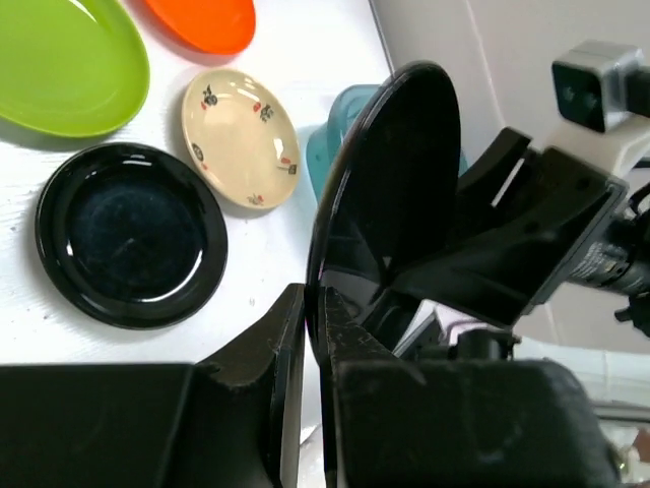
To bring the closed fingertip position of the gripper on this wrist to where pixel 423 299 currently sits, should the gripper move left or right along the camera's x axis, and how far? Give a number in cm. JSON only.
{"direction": "right", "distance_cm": 6.0}

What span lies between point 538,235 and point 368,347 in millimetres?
159

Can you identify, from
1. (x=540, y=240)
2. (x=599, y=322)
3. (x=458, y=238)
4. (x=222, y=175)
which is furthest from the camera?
(x=599, y=322)

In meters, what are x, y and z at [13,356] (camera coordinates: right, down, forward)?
(-0.201, 0.068, 0.251)

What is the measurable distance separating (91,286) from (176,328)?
78 millimetres

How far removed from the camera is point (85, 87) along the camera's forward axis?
30.8cm

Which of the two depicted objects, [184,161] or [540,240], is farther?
[184,161]

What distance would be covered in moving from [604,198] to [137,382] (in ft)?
0.74

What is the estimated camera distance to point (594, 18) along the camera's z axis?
592 millimetres

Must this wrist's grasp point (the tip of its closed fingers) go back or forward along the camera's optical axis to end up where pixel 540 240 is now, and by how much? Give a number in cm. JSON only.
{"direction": "forward", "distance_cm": 5.8}

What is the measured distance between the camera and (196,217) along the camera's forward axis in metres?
0.35

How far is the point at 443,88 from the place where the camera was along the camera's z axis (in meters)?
0.17

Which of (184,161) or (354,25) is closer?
(184,161)

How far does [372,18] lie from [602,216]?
0.66 m

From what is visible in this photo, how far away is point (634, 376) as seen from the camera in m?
0.46

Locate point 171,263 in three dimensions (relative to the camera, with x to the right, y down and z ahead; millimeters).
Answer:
(-133, 12, 336)

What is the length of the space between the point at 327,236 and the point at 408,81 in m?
0.07

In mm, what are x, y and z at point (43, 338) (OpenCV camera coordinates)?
(-191, 59, 264)

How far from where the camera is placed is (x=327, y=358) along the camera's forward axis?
8.2 centimetres

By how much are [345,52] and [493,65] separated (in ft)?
0.88

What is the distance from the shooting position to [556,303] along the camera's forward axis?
2.506 ft

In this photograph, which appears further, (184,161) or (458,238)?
(184,161)

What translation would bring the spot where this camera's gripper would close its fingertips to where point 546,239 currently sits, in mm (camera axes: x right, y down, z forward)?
(120, -22, 57)

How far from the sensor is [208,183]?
0.38m

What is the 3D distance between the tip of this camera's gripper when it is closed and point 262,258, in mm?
280

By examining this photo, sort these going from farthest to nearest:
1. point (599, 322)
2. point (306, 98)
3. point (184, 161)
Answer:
point (599, 322)
point (306, 98)
point (184, 161)

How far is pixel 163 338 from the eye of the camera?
1.070 feet
